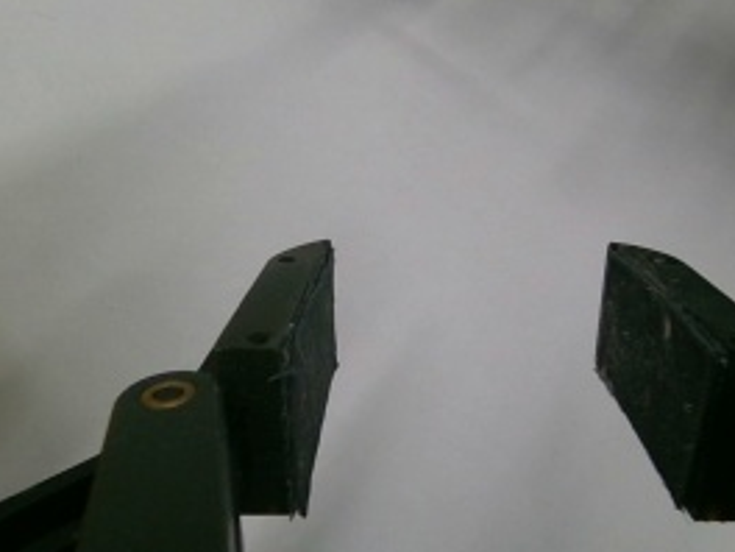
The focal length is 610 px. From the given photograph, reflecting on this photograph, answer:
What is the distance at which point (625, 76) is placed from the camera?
0.271 m

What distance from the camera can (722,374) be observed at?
0.069 metres

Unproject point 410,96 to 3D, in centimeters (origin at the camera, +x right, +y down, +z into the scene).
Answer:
(1.7, -7.0, 23.5)

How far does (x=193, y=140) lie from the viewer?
0.203 m

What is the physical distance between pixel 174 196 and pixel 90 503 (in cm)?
14.6

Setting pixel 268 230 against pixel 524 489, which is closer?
pixel 524 489

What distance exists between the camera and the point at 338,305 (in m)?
0.186

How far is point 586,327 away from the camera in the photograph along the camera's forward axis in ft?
0.665

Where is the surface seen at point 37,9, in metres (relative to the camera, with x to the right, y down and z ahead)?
(-0.112, -0.091, 0.214)

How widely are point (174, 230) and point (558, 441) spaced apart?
0.133 metres

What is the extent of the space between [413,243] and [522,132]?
76 mm

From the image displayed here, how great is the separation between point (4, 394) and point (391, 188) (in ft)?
0.421

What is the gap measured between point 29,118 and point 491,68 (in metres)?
0.172

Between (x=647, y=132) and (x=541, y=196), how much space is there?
0.072m

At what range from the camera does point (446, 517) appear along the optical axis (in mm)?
163

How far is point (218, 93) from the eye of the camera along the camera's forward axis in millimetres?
215

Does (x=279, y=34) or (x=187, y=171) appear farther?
(x=279, y=34)

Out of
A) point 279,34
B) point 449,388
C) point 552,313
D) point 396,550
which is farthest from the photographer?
point 279,34

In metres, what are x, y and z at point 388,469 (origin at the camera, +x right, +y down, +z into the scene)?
(0.006, 0.053, 0.166)

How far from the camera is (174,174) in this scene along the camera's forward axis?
195 millimetres

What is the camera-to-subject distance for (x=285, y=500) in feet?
0.261

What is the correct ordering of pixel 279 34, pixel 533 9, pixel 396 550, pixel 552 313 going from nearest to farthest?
pixel 396 550 < pixel 552 313 < pixel 279 34 < pixel 533 9

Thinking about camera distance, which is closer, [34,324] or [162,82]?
[34,324]
